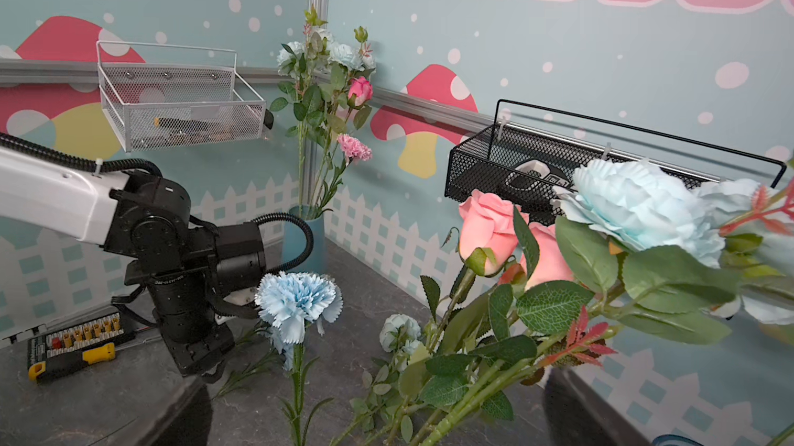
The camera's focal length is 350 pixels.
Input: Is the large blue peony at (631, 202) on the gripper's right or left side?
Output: right
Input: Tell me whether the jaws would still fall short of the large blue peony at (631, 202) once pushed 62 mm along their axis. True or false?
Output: true
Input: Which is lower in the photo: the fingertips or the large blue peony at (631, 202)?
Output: the fingertips
